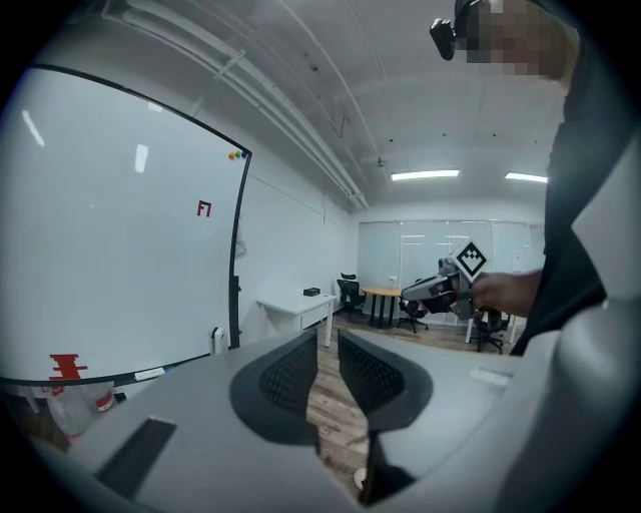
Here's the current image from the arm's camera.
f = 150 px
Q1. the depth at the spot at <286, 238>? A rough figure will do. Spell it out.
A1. Two hundred fifteen centimetres.

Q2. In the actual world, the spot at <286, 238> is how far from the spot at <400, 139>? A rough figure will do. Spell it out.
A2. Three hundred three centimetres.

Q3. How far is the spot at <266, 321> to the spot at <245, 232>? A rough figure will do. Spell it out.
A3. One hundred sixteen centimetres.

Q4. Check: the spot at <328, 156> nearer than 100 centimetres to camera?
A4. No.

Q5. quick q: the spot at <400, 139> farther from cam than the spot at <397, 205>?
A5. No.

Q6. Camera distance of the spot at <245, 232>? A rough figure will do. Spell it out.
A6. One hundred fifty-seven centimetres.

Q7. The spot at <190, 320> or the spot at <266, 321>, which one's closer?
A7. The spot at <190, 320>.

